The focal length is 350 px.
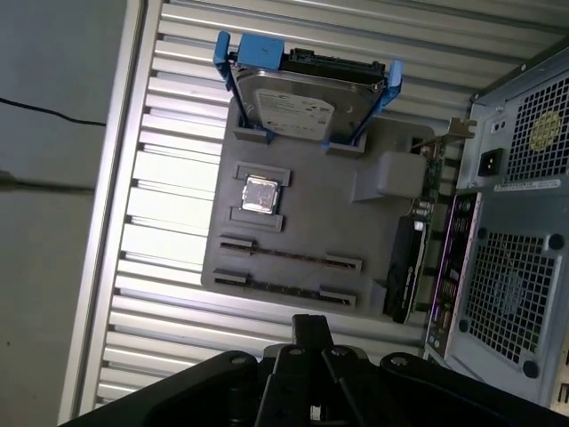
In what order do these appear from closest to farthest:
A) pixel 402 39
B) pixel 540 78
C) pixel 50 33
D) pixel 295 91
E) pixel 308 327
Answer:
pixel 308 327 → pixel 295 91 → pixel 540 78 → pixel 402 39 → pixel 50 33

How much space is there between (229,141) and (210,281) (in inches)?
5.67

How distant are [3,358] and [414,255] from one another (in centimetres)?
150.1

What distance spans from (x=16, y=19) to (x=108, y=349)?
1.362 metres

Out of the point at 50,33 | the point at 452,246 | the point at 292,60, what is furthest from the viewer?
the point at 50,33

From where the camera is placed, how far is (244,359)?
107 millimetres

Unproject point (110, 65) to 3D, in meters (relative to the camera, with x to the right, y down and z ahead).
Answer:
(-0.592, -0.516, 1.180)

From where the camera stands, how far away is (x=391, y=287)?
32.4 centimetres

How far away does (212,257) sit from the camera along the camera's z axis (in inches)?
14.43

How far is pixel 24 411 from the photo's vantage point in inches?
48.36

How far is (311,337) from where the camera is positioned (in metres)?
0.131

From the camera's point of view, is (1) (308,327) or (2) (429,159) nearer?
(1) (308,327)

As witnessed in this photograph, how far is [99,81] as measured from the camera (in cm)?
118.2

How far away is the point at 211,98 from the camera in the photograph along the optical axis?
0.373 m

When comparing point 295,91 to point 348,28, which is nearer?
point 295,91

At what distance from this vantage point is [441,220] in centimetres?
37.5

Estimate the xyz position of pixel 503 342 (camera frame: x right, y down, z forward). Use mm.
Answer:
(157, 90, 250)

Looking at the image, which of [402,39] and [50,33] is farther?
[50,33]

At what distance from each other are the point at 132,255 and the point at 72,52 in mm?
1152

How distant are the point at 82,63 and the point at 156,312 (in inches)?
45.71

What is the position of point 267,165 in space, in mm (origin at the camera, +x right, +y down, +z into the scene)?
(-19, -55, 365)

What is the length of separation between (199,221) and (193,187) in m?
0.037

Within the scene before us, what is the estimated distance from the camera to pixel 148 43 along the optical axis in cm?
37.1
